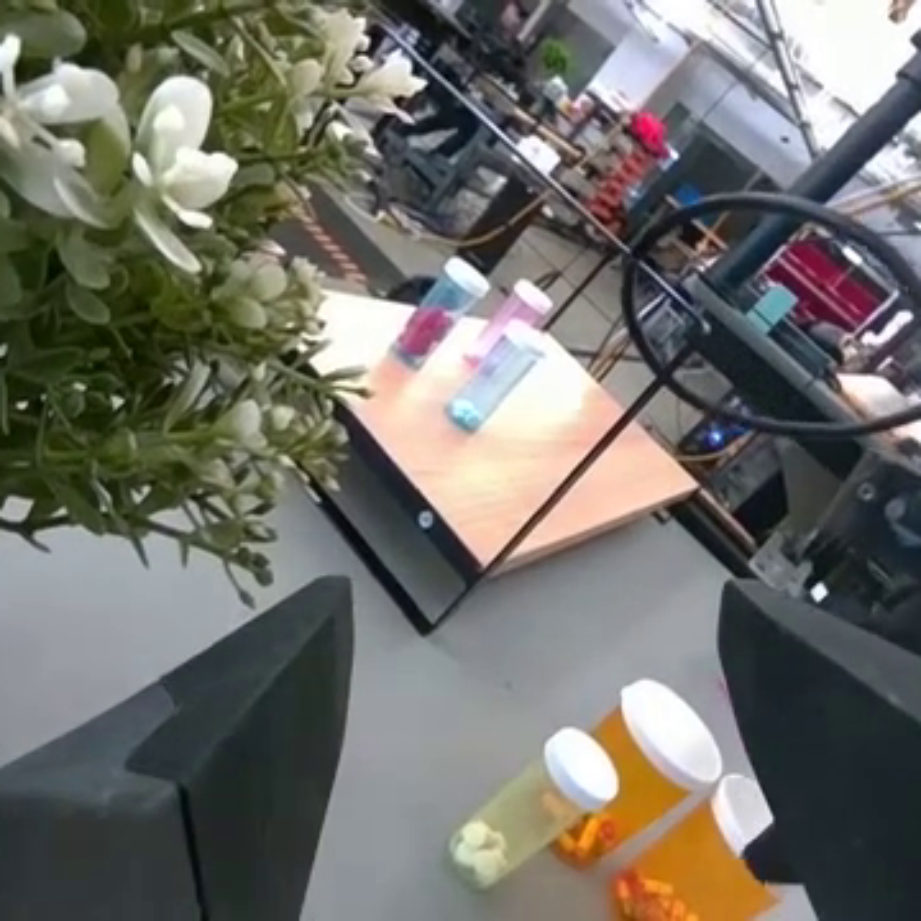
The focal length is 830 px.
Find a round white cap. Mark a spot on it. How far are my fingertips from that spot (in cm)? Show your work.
Where the fingertips would meet: pixel (542, 613), depth ≈ 11.0 cm
Round white cap: pixel (671, 732), depth ≈ 29.8 cm
Forward = object depth − fingertip depth = 29.8 − 11.0 = 18.8 cm
Right of the fingertips ≈ 6.4 cm
Down from the fingertips ≈ 7.6 cm
Total distance = √(forward² + right² + down²) = √(18.8² + 6.4² + 7.6²) = 21.3 cm
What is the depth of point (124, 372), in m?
0.13
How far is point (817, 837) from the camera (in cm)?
8.2
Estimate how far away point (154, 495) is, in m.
0.14
